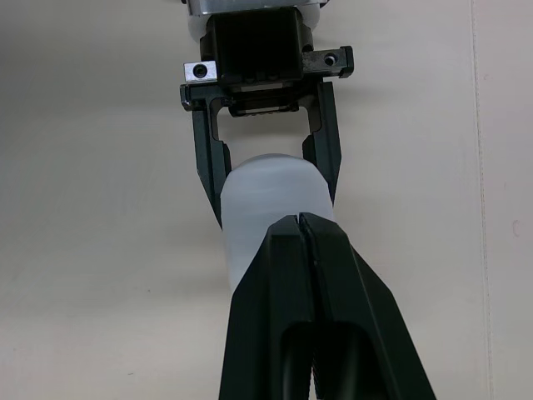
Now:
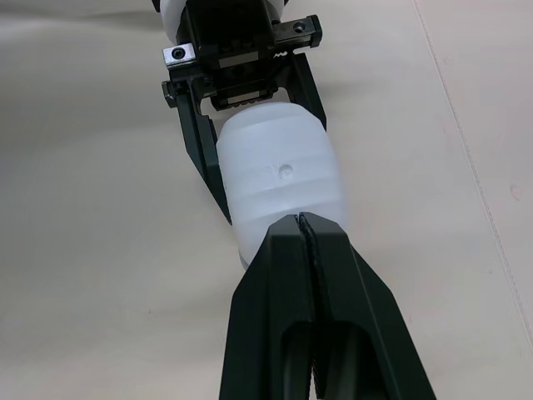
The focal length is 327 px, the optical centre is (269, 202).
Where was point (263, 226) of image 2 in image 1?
hidden
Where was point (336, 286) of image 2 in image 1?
on the gripper
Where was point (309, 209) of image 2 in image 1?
hidden
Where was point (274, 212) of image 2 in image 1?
hidden
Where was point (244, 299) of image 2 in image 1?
on the gripper
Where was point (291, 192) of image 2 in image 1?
hidden
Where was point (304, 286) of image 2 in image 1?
on the gripper
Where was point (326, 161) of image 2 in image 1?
hidden
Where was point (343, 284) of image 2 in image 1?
on the gripper
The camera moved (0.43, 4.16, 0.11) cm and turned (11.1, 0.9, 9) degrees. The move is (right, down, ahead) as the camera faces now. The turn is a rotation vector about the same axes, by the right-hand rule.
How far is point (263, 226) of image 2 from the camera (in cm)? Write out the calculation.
Match in image 1: hidden, so can't triangulate
Depth: about 10.8 cm
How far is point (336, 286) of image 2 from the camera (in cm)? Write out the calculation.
Match in image 1: it moves with the camera, so can't triangulate
Depth: about 6.3 cm
